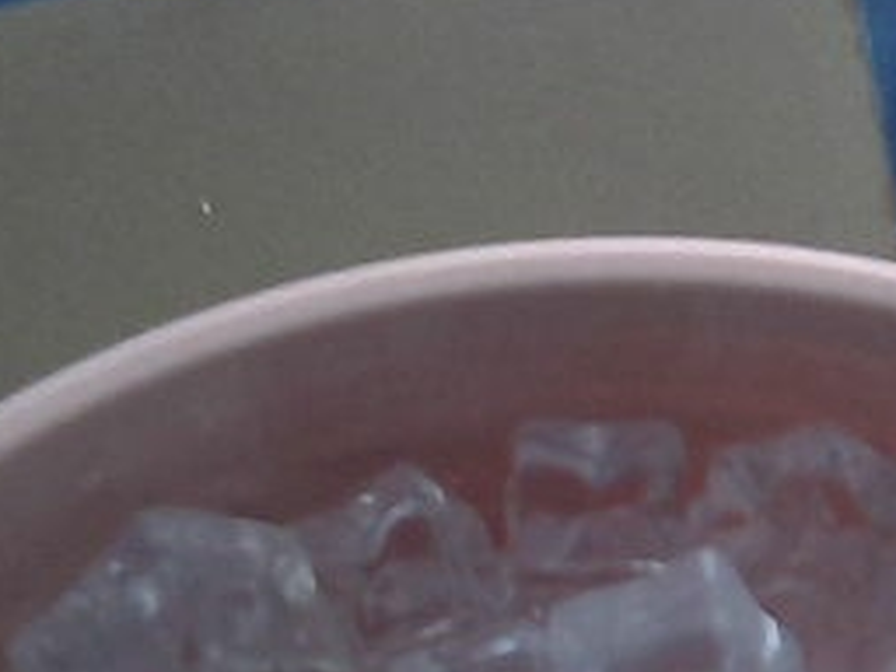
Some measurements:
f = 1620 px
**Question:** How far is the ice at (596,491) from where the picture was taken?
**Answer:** 168 mm

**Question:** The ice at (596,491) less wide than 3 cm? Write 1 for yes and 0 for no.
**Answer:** 1

